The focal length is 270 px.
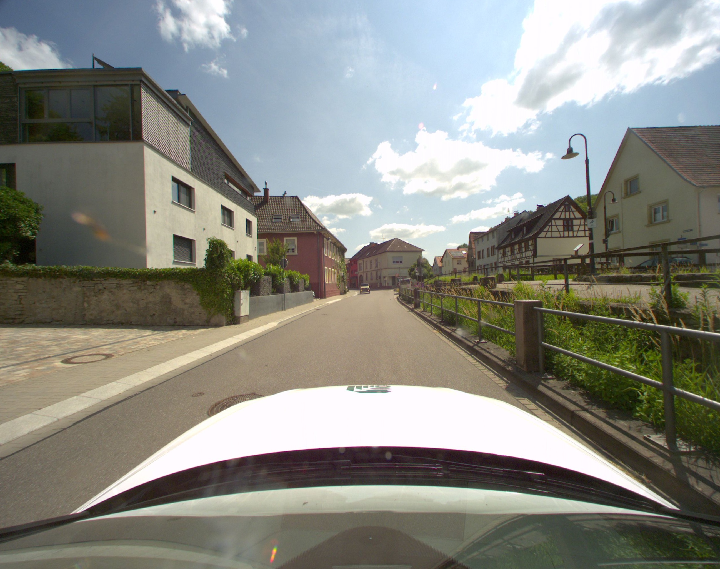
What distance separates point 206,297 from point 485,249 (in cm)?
5396

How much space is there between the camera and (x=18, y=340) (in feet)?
21.3

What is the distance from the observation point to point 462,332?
7.48 metres

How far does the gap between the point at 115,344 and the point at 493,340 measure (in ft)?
30.1

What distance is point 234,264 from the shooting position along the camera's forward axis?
10908 mm

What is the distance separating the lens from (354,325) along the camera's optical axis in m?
9.86

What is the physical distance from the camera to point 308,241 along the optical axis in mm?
29118

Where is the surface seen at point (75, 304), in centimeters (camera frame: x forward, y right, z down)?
(881, -946, 71)

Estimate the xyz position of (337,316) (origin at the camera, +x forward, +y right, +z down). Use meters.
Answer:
(12.95, -1.33, 1.57)

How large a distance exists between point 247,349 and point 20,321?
8197 mm

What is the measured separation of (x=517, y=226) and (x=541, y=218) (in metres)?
4.28

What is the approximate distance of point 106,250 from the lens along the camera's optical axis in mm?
11270

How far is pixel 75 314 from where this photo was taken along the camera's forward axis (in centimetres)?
879

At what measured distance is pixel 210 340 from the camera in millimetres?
7298

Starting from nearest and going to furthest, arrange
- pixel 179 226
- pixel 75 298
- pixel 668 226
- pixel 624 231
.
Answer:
pixel 75 298
pixel 179 226
pixel 668 226
pixel 624 231

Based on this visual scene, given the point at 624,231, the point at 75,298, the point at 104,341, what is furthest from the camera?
the point at 624,231

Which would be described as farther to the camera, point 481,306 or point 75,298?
point 75,298

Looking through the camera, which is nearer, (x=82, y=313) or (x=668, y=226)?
(x=82, y=313)

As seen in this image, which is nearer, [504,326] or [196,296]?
[504,326]

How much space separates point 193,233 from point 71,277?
249 inches

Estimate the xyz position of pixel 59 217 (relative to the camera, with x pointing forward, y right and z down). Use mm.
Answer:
(11334, -12851, -2691)

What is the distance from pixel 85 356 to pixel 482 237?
5892 cm

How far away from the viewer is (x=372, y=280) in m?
71.5
